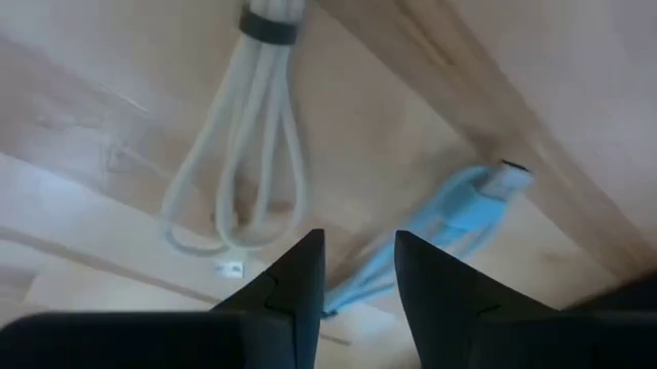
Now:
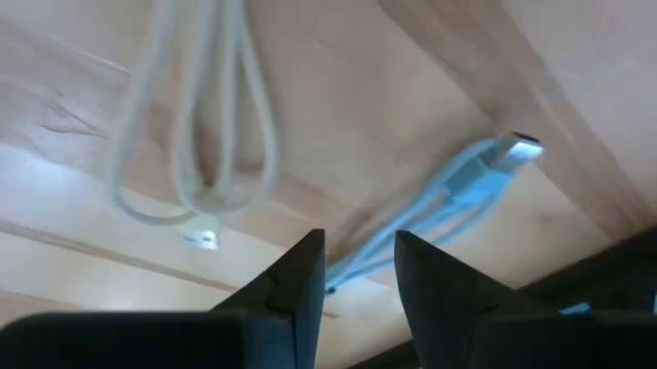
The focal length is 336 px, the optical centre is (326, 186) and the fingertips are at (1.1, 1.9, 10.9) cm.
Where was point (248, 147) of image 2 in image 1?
[280, 190]
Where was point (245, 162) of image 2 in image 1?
[276, 202]
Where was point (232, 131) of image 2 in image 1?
[268, 175]
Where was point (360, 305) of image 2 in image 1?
[369, 332]
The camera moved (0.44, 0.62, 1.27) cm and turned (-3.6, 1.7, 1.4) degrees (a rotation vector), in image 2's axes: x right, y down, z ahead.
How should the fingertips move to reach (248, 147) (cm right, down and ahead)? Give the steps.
Match in image 1: (280, 190)
Lens distortion: small
Corrected for the turn = (280, 190) rotated by (3.6, -1.7, -1.4) degrees = (270, 170)
Parallax in y = 170 - 147 = 23 px
Pixels from centre = 170 - 186 = -16 px
Depth = (focal length * move down - pixels from centre * move ahead) / parallax = (336 * 0.62 - (-16) * 1.27) / 23 = (208.32 - (-20.32)) / 23 = 228.64 / 23 = 9.9 cm
Right of the camera = (x - centre x) * depth / focal length = (248 - 326) * 9.9 / 336 = -2.3 cm
Down from the camera = (y - centre y) * depth / focal length = (147 - 186) * 9.9 / 336 = -1.1 cm
Offset = (right, down, depth) - fingertips = (-2.3, -1.1, 9.9) - (1.1, 1.9, 10.9) = (-3.4, -3.0, -1.0) cm
Between the fingers? no
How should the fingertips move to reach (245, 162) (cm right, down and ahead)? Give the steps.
Match in image 1: (276, 202)
Lens distortion: small
Corrected for the turn = (276, 202) rotated by (3.6, -1.7, -1.4) degrees = (266, 182)
Parallax in x = 266 - 245 = 21 px
Pixels from centre = 266 - 326 = -60 px
Depth = (focal length * move right - pixels from centre * move ahead) / parallax = (336 * 0.44 - (-60) * 1.27) / 21 = (147.84 - (-76.2)) / 21 = 224.04 / 21 = 10.7 cm
Right of the camera = (x - centre x) * depth / focal length = (245 - 326) * 10.7 / 336 = -2.6 cm
Down from the camera = (y - centre y) * depth / focal length = (162 - 186) * 10.7 / 336 = -0.8 cm
Offset = (right, down, depth) - fingertips = (-2.6, -0.8, 10.7) - (1.1, 1.9, 10.9) = (-3.7, -2.7, -0.2) cm
Between the fingers? no
